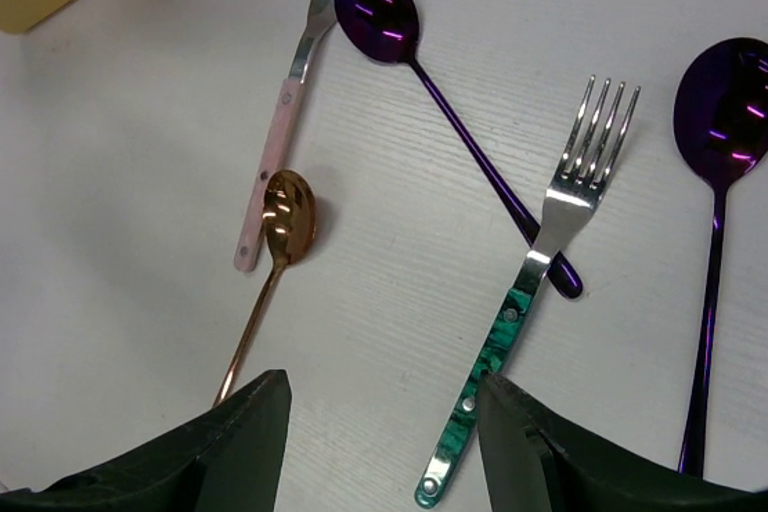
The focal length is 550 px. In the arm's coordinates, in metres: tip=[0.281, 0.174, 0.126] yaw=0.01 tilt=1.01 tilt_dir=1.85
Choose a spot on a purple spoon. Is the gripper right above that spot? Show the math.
Purple spoon: pixel (377, 11)
Spot straight below the gripper: (489, 372)
Offset right in the image ≈ -0.047 m
Offset up in the image ≈ 0.186 m
Image right, in the arm's axes = (cos(yaw), sin(yaw)) = (cos(0.01), sin(0.01)) = (1.000, 0.010)
Image up, in the arm's axes = (-sin(yaw), cos(yaw)) = (-0.010, 1.000)
Move = offset right · image right + offset up · image up = -0.047 · (1.000, 0.010) + 0.186 · (-0.010, 1.000) = (-0.049, 0.186) m
Goal = tip + move = (0.281, 0.174) + (-0.049, 0.186) = (0.232, 0.360) m
Distance to move = √((-0.049)² + 0.186²) = 0.192 m
Lined up (within 0.02 m)? 0.192 ≥ 0.02, so no
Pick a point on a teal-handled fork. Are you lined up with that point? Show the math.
Teal-handled fork: pixel (580, 183)
Spot straight below the gripper: (489, 372)
Offset right in the image ≈ 0.046 m
Offset up in the image ≈ 0.086 m
Image right, in the arm's axes = (cos(yaw), sin(yaw)) = (cos(0.01), sin(0.01)) = (1.000, 0.010)
Image up, in the arm's axes = (-sin(yaw), cos(yaw)) = (-0.010, 1.000)
Move = offset right · image right + offset up · image up = 0.046 · (1.000, 0.010) + 0.086 · (-0.010, 1.000) = (0.045, 0.086) m
Goal = tip + move = (0.281, 0.174) + (0.045, 0.086) = (0.326, 0.260) m
Distance to move = √(0.045² + 0.086²) = 0.097 m
Lined up (within 0.02 m)? 0.097 ≥ 0.02, so no
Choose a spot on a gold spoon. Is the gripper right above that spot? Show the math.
Gold spoon: pixel (291, 208)
Spot straight below the gripper: (489, 372)
Offset right in the image ≈ -0.096 m
Offset up in the image ≈ 0.086 m
Image right, in the arm's axes = (cos(yaw), sin(yaw)) = (cos(0.01), sin(0.01)) = (1.000, 0.010)
Image up, in the arm's axes = (-sin(yaw), cos(yaw)) = (-0.010, 1.000)
Move = offset right · image right + offset up · image up = -0.096 · (1.000, 0.010) + 0.086 · (-0.010, 1.000) = (-0.097, 0.085) m
Goal = tip + move = (0.281, 0.174) + (-0.097, 0.085) = (0.184, 0.259) m
Distance to move = √((-0.097)² + 0.085²) = 0.129 m
Lined up (within 0.02 m)? 0.129 ≥ 0.02, so no
